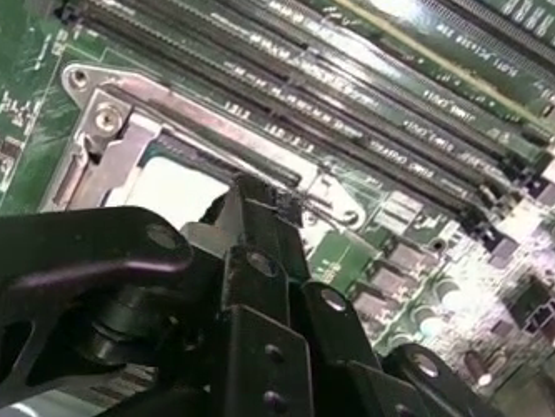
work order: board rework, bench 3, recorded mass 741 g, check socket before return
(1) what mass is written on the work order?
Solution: 741 g
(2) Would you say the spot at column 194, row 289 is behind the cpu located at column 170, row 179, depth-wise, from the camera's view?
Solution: no
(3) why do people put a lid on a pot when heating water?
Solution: it keeps the heat in so the water boils faster.
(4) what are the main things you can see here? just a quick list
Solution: green circuit board, metal socket frame, long slots, processor, black gripper
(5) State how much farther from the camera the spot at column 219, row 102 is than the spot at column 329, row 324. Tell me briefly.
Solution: About 7.8cm further away.
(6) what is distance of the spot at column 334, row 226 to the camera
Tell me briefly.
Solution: That's 21.5cm.
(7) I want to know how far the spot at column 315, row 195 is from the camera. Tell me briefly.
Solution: About 21.0cm.
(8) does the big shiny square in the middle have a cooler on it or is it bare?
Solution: it's bare, with no cooler on top.
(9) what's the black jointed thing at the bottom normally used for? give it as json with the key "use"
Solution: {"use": "gripping and picking up objects"}
